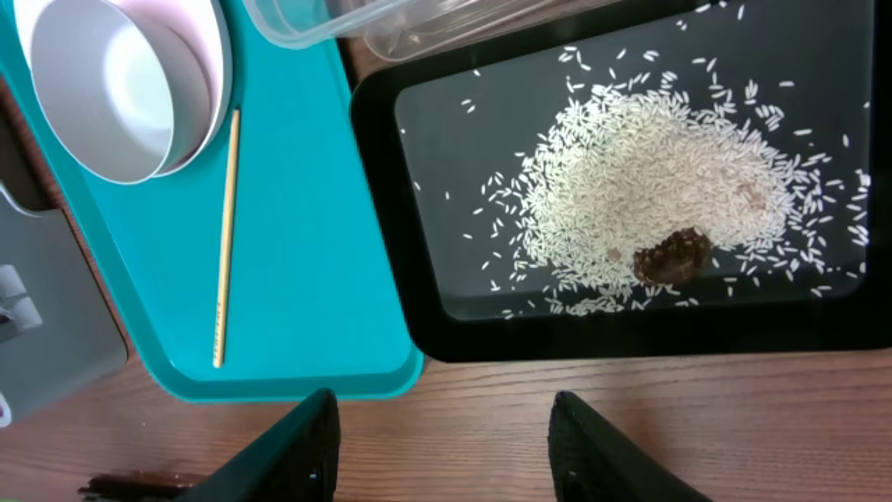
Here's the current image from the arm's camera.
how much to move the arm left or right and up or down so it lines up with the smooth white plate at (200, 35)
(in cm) 16.7cm to the left and 7.7cm up
